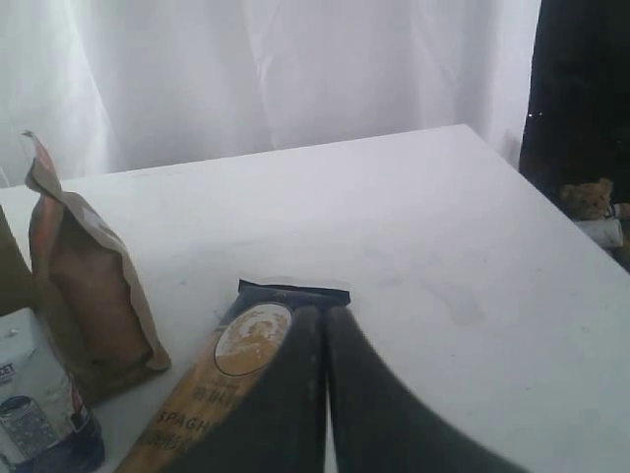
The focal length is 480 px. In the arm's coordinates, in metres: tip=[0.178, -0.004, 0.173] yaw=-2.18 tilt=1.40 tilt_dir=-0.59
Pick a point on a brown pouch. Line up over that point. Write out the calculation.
Brown pouch: at (84, 297)
Spot straight below the gripper: below the picture
Offset right in the picture ≈ -0.158 m
Offset up in the picture ≈ 0.158 m
Picture right, in the arm's axes = (cos(yaw), sin(yaw)) = (cos(-2.18), sin(-2.18)) = (-0.572, -0.820)
Picture up, in the arm's axes = (-sin(yaw), cos(yaw)) = (0.820, -0.572)
Move = offset right × picture right + offset up × picture up = -0.158 × (-0.572, -0.820) + 0.158 × (0.820, -0.572) = (0.220, 0.039) m
Target = tip + move = (0.178, -0.004) + (0.220, 0.039) = (0.398, 0.035) m
Length of the move = √(0.220² + 0.039²) = 0.223 m
Lined up before the move (within 0.02 m)? 0.223 ≥ 0.02, so no
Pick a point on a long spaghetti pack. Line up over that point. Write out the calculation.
Long spaghetti pack: at (221, 395)
Spot straight below the gripper: below the picture
Offset right in the picture ≈ -0.075 m
Offset up in the picture ≈ 0.125 m
Picture right, in the arm's axes = (cos(yaw), sin(yaw)) = (cos(-2.18), sin(-2.18)) = (-0.572, -0.820)
Picture up, in the arm's axes = (-sin(yaw), cos(yaw)) = (0.820, -0.572)
Move = offset right × picture right + offset up × picture up = -0.075 × (-0.572, -0.820) + 0.125 × (0.820, -0.572) = (0.145, -0.010) m
Target = tip + move = (0.178, -0.004) + (0.145, -0.010) = (0.323, -0.014) m
Length of the move = √(0.145² + (-0.010)²) = 0.145 m
Lined up before the move (within 0.02 m)? 0.145 ≥ 0.02, so no
